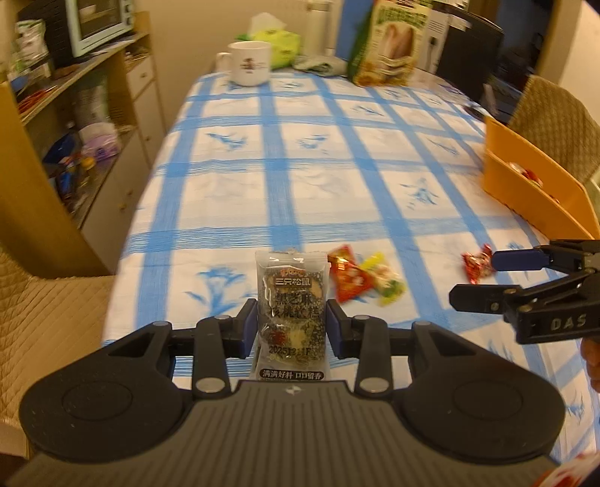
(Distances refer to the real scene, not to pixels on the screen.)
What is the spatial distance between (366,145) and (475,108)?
0.483 meters

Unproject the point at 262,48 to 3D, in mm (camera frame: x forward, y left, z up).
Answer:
(431, 56, 349)

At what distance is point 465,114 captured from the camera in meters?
0.541

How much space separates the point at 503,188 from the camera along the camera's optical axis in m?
0.313

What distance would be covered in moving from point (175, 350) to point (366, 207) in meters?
0.250

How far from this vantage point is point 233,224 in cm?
26.5

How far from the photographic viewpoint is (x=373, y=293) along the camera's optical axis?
22.9 cm

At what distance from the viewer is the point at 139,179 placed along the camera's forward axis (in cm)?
102.4

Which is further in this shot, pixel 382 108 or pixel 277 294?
pixel 382 108

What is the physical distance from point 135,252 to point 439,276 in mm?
292

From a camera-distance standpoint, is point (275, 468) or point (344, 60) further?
point (344, 60)

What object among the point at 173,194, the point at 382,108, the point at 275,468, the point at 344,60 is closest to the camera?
the point at 275,468

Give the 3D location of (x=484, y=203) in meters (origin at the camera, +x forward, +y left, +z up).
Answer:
(0.325, -0.270, 0.047)

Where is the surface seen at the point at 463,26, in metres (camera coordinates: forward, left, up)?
(0.684, -0.655, 0.809)

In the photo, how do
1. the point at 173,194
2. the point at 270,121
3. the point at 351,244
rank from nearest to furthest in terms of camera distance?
the point at 351,244
the point at 173,194
the point at 270,121

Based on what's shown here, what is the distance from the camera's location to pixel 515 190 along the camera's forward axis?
0.975 ft

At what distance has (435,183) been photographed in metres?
0.338

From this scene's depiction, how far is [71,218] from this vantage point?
1.996ft

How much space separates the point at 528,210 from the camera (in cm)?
29.9

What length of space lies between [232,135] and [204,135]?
0.040 meters

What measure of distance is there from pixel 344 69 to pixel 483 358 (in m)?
0.638

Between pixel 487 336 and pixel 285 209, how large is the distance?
9.42 inches
